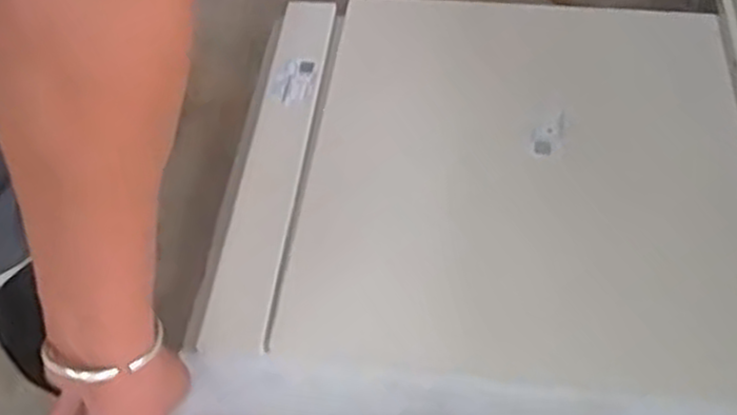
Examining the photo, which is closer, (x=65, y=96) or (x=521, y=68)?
(x=65, y=96)

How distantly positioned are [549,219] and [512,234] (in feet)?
0.108

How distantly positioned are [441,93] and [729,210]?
0.263 meters

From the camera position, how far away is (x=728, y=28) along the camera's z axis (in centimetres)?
70.6

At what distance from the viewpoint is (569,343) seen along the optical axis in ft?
1.935

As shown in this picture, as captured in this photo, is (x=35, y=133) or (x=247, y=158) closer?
(x=35, y=133)

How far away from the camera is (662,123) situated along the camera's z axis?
67.5 cm

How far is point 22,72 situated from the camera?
33.8 centimetres

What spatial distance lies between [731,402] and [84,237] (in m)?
0.445

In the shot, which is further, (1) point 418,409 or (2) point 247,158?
(2) point 247,158

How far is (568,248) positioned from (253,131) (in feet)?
0.982

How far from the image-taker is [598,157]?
0.657 m

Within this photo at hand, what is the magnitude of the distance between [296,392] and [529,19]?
417 mm

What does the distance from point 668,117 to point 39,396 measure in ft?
2.010

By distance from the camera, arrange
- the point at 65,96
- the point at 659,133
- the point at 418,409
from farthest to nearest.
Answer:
1. the point at 659,133
2. the point at 418,409
3. the point at 65,96

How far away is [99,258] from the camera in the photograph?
1.310ft

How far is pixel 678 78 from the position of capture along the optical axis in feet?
2.277

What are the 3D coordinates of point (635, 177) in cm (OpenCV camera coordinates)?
(22.6, -2.7, 64.4)

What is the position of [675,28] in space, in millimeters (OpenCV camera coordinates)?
(299, -174, 724)

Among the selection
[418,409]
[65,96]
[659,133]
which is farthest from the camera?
[659,133]

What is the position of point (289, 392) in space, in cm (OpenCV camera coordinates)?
(-5.7, 13.1, 58.1)

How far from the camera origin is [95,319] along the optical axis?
0.434 metres

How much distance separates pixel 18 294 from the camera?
735mm
